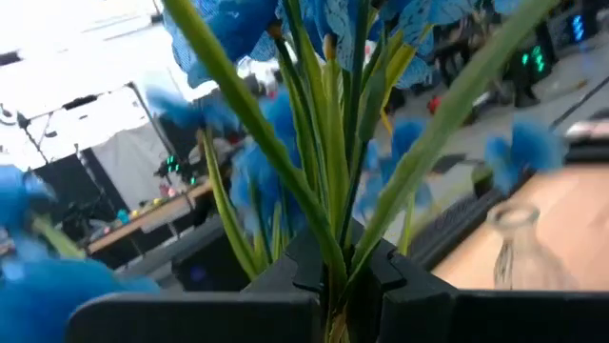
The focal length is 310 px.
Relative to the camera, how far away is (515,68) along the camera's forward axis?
12.328 ft

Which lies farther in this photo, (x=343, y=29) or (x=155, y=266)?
(x=155, y=266)

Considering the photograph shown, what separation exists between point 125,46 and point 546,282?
3609 millimetres

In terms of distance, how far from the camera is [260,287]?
5.9cm

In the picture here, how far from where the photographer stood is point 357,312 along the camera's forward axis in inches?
3.05

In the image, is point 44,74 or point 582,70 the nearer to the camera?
point 44,74

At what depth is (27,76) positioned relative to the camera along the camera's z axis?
270.1 centimetres

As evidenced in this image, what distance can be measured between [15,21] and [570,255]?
3.890 meters

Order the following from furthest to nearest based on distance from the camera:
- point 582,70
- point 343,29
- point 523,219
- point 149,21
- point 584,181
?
1. point 582,70
2. point 149,21
3. point 584,181
4. point 523,219
5. point 343,29

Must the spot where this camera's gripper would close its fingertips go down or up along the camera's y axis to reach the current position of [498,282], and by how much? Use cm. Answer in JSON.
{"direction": "down", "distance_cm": 9.4}

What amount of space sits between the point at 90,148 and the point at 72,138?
21.3 centimetres

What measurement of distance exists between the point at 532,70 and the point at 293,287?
15.344ft

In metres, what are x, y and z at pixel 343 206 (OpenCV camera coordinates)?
(0.010, 0.009, 0.088)

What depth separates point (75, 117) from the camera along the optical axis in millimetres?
2842

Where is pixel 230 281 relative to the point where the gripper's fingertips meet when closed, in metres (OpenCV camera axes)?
(-0.573, 0.772, 2.164)

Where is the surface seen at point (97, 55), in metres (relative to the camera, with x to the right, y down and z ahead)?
(-1.974, -1.117, 2.876)

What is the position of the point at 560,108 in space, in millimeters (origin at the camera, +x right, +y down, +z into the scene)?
(2521, -657, 3026)

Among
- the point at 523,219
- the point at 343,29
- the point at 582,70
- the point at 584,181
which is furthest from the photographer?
the point at 582,70

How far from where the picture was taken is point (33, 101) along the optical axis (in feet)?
8.965

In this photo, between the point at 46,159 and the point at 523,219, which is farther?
the point at 46,159

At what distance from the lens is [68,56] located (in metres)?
2.793

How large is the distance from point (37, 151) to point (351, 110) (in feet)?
11.848

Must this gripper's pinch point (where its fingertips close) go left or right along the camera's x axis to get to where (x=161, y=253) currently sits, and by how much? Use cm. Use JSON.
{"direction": "left", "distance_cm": 117.0}

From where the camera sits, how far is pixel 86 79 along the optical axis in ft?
9.371

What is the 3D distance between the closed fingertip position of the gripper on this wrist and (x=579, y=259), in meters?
0.360

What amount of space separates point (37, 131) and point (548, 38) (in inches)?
219.25

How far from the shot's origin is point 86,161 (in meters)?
2.783
